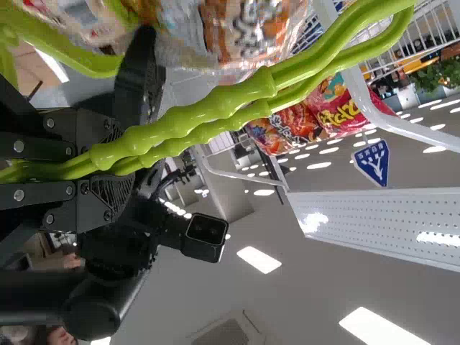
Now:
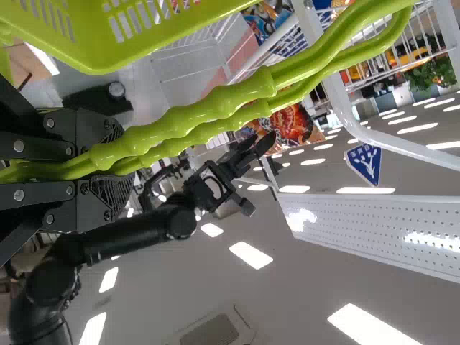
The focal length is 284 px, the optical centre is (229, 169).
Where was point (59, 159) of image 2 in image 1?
on the gripper
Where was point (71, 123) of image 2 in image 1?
on the gripper
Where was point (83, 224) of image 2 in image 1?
on the gripper
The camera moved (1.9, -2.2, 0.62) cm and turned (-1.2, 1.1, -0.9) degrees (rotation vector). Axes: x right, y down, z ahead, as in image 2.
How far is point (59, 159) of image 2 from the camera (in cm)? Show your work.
Same point in image 1: it moves with the camera, so can't triangulate
Estimated depth ~ 14.6 cm
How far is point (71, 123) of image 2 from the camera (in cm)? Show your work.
Same point in image 1: it moves with the camera, so can't triangulate
Estimated depth ~ 15.5 cm
